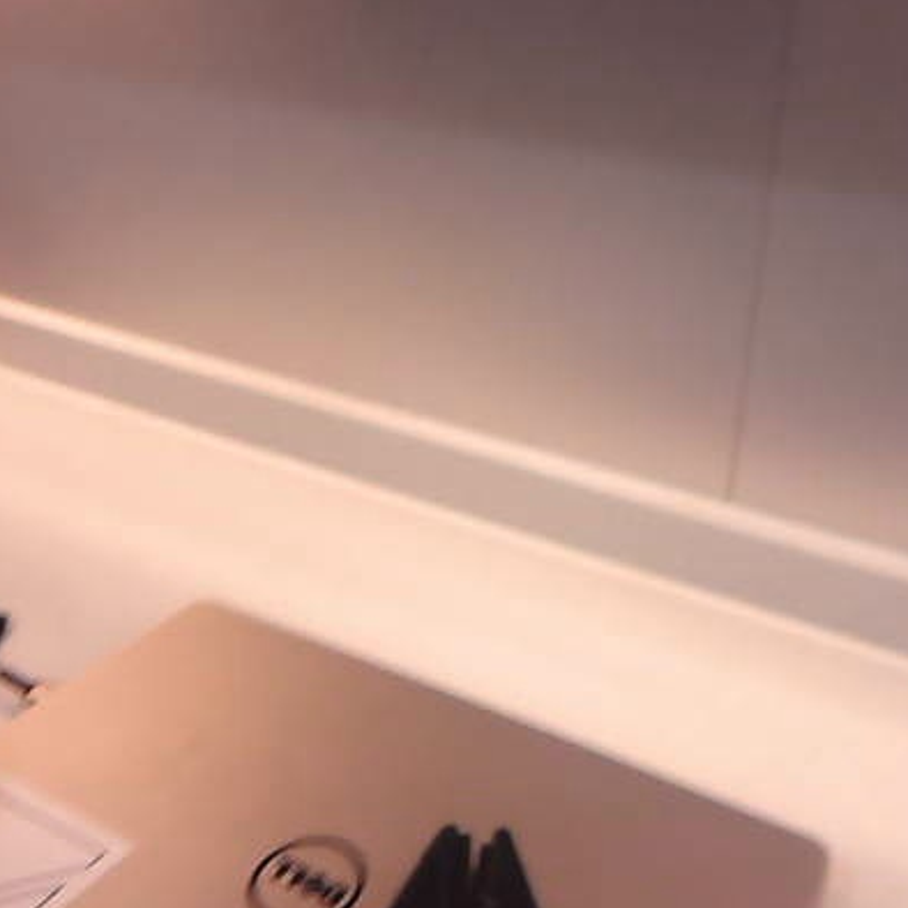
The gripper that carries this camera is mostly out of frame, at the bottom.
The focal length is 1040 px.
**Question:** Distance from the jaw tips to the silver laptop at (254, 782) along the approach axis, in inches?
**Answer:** Approx. 8.9 inches.

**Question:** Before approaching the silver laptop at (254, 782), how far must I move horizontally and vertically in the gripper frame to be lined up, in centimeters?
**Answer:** The gripper should go 12.4 centimeters left and 24.4 centimeters down.

